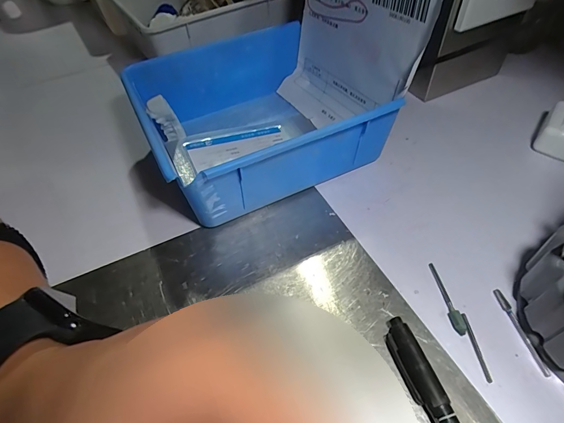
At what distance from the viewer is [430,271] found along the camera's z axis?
0.741ft

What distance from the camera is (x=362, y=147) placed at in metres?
0.26

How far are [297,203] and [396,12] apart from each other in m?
0.14

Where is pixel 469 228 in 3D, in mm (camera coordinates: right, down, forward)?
(133, 12, 249)

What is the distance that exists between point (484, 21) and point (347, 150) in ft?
0.54

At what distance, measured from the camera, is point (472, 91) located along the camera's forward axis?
34.6 centimetres

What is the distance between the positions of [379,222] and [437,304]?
0.07 metres

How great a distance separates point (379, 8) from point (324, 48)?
7.4cm

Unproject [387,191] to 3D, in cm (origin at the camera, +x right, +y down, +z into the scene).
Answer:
(8.1, -1.5, 27.0)

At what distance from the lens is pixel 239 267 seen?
0.763 ft

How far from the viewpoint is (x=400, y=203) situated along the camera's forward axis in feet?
0.86

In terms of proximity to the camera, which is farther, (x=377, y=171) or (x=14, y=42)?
(x=14, y=42)

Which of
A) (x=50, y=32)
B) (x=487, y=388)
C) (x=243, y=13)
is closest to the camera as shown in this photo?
(x=487, y=388)

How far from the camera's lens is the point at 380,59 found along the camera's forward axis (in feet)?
0.85

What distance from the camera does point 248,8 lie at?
13.86 inches

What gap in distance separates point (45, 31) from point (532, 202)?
580 millimetres

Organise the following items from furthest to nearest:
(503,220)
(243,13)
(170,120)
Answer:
(243,13), (170,120), (503,220)

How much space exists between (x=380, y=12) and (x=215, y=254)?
20.2 centimetres

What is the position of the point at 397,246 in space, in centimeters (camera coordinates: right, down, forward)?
(7.8, 2.4, 23.8)

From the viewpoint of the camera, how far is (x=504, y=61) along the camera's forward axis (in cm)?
37.2

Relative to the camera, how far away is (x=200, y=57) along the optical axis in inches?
11.59

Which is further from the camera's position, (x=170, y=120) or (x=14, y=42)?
(x=14, y=42)

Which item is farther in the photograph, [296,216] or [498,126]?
[498,126]
